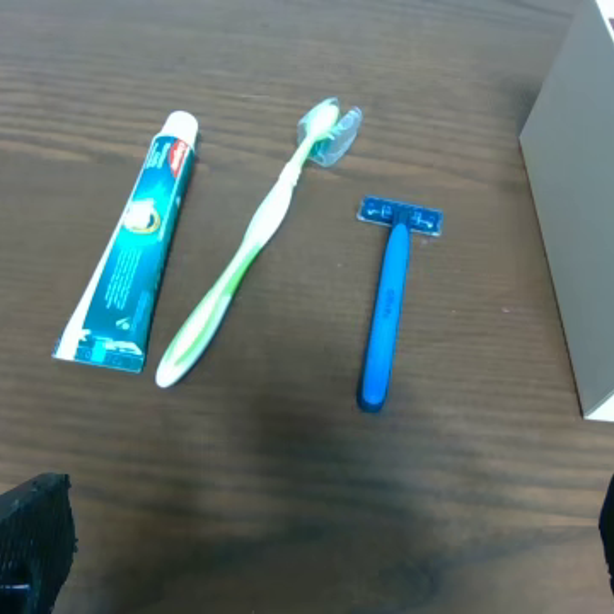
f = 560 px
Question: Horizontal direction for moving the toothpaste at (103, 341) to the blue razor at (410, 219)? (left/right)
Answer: right

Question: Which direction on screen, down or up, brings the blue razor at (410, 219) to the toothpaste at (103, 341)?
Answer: down

